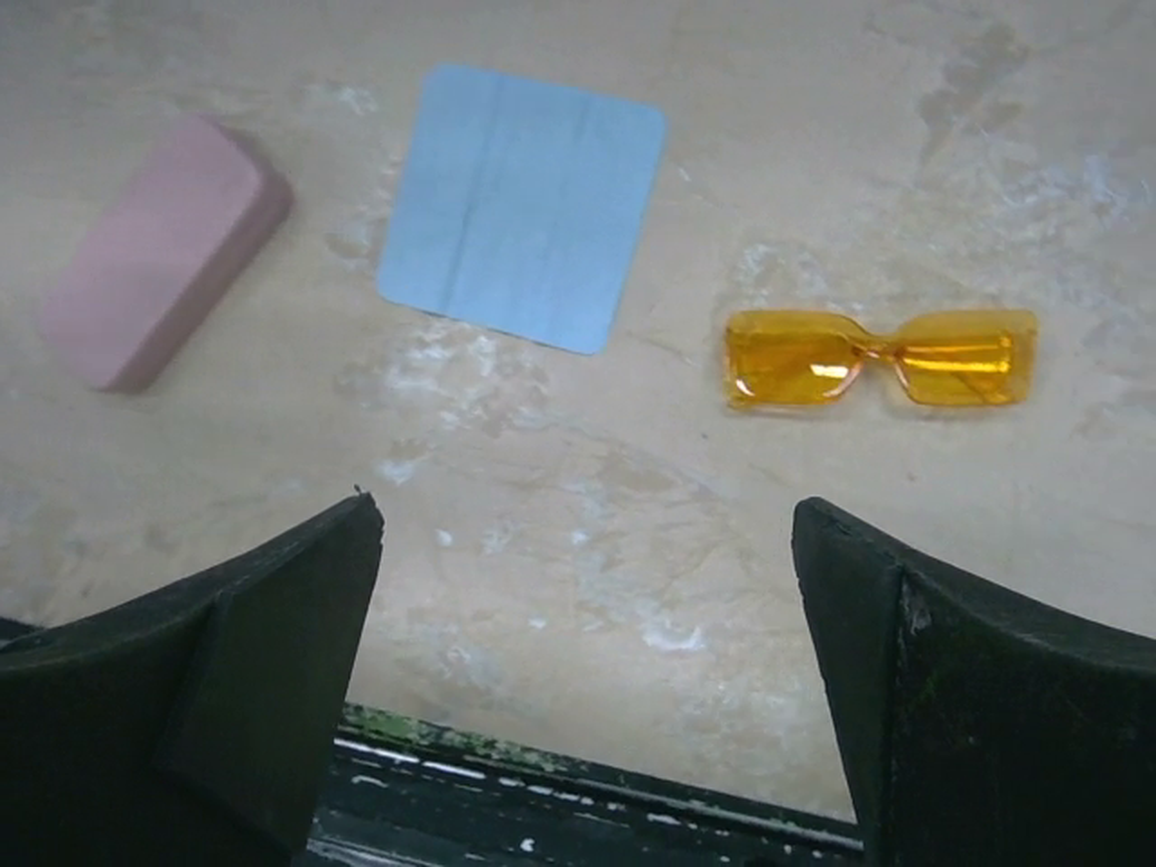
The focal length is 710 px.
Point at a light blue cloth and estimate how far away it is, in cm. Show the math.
Position in the image: (524, 203)
Opposite edges: (489, 327), (551, 83)
Span in pixels = sqrt((551 - 489)^2 + (327 - 83)^2) = 252 px
Actual span: about 13.6 cm
Distance from the camera = focal length * actual span / span in pixels = 710 * 13.6 / 252 = 38.3 cm
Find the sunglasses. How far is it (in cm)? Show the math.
Position in the image: (880, 356)
Opposite edges: (725, 358), (1035, 358)
Span in pixels = 1035 - 725 = 310 px
Actual span: about 14.5 cm
Distance from the camera = focal length * actual span / span in pixels = 710 * 14.5 / 310 = 33.2 cm
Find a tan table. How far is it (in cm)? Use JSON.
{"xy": [596, 506], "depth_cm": 38.8}
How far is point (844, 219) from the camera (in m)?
0.36
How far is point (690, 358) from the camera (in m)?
0.38
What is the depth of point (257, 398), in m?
0.42
